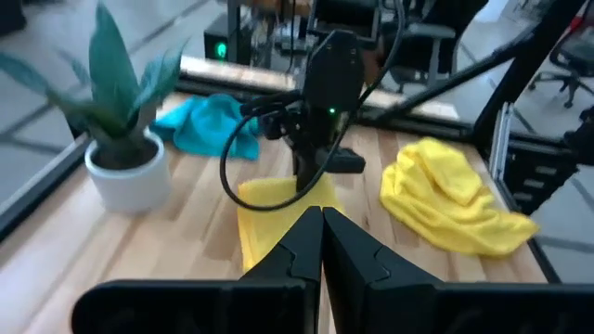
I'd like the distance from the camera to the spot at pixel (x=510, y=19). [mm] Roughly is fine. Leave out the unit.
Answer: 4350
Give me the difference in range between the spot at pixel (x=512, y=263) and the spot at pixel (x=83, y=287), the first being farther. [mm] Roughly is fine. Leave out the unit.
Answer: 106
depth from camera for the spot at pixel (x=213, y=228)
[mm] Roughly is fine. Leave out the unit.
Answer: 426
